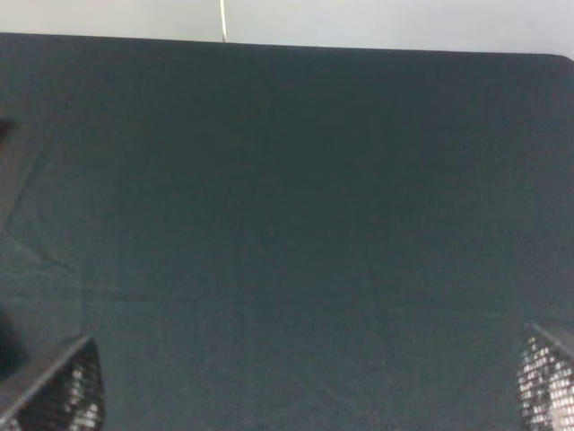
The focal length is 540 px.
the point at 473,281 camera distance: 427 millimetres
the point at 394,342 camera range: 391 millimetres
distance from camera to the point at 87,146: 510 millimetres
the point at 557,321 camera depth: 406 millimetres
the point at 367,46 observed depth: 638 millimetres
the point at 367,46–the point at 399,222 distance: 267 millimetres
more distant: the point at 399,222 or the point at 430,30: The point at 430,30
